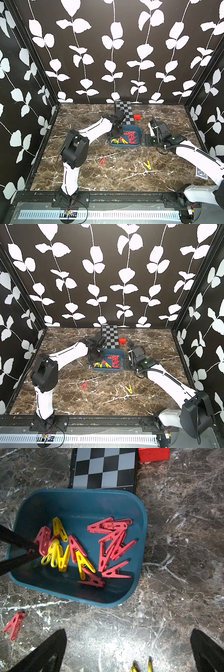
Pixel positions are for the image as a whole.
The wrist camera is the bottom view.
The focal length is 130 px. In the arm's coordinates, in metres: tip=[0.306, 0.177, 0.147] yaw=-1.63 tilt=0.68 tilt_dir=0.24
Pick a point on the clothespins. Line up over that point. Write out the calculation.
Clothespins: pixel (115, 541)
Going straight down, the gripper lands at: (145, 607)
Gap right in the picture ≈ -0.055 m
Gap up in the picture ≈ 0.115 m
Picture right, in the arm's axes = (cos(yaw), sin(yaw)) = (cos(-1.63), sin(-1.63)) = (-0.059, -0.998)
Picture up, in the arm's axes = (-sin(yaw), cos(yaw)) = (0.998, -0.059)
Move = gap right × picture right + gap up × picture up = -0.055 × (-0.059, -0.998) + 0.115 × (0.998, -0.059) = (0.118, 0.048) m
Goal = tip + move = (0.306, 0.177) + (0.118, 0.048) = (0.424, 0.225) m
Length of the move = √(0.118² + 0.048²) = 0.127 m
Already lined up (within 0.02 m)? 0.127 ≥ 0.02, so no
